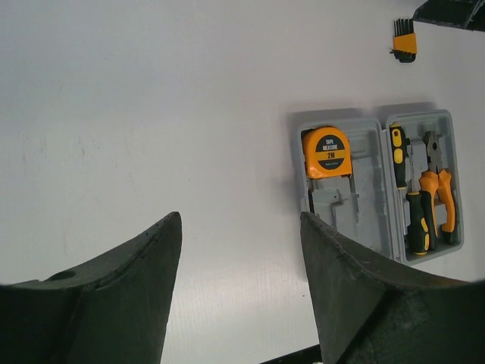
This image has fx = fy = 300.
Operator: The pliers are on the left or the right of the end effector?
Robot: Right, judging by the image.
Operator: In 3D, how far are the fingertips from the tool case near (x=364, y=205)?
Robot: My estimate: 27.4cm.
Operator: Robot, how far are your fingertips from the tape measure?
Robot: Something like 22.2cm.
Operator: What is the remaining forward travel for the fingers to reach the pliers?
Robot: The pliers: 17.5cm.
